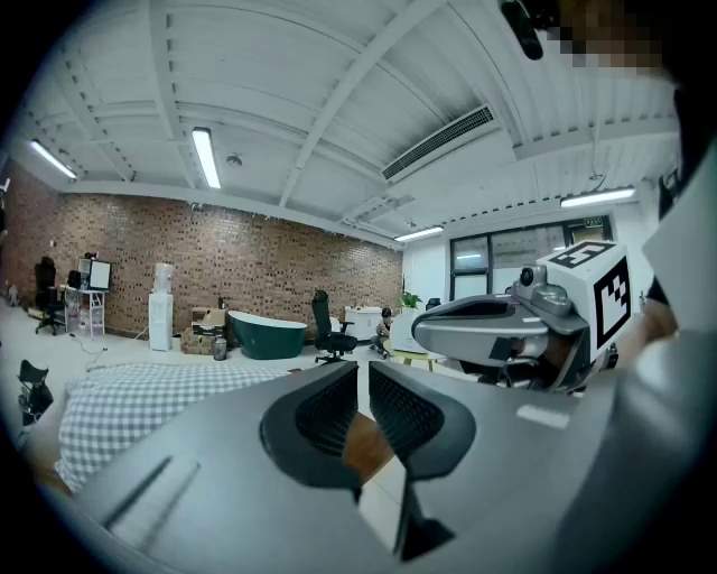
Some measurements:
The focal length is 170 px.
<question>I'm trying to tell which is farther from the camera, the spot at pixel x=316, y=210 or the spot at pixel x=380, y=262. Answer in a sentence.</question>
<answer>That's the spot at pixel x=380, y=262.</answer>
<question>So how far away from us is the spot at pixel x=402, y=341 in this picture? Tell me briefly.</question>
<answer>Close to 4.4 feet.</answer>
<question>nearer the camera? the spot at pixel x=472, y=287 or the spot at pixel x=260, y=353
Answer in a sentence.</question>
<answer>I'd say the spot at pixel x=260, y=353.</answer>
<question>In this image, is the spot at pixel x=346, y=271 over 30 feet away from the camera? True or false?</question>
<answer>False</answer>
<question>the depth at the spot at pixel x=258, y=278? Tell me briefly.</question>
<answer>Looks like 9.5 feet.</answer>
